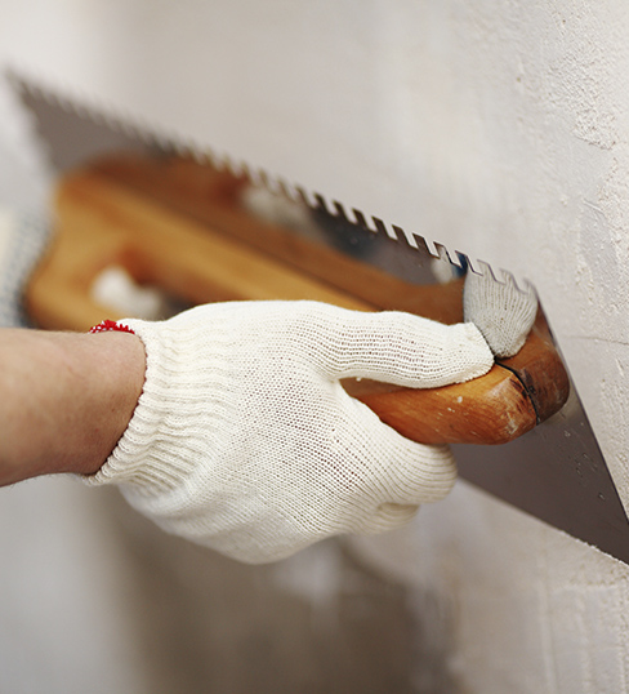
**Need depth of the white knitted glove at pixel (281, 422) from the camera.
a) 0.25 metres
b) 0.42 metres**
b

**Tell me the distance from the camera to the wooden trowel handle.
a) 0.56 metres
b) 0.82 metres**
a

**Work out which of the point at (607, 185) and the point at (233, 119) is closer to the camera.
a) the point at (233, 119)
b) the point at (607, 185)**
b

**Could you figure out which of the point at (572, 32) and the trowel teeth is farther away?
a) the point at (572, 32)
b) the trowel teeth**
b

**I'd like the distance from the camera to the point at (276, 483).
a) 0.43 metres
b) 0.70 metres**
a

**what is distance between the trowel teeth at pixel (239, 167) and the wooden trowel handle at pixel (262, 275)
a) 0.53 metres
b) 0.31 metres
c) 0.18 metres
d) 0.11 metres**
d

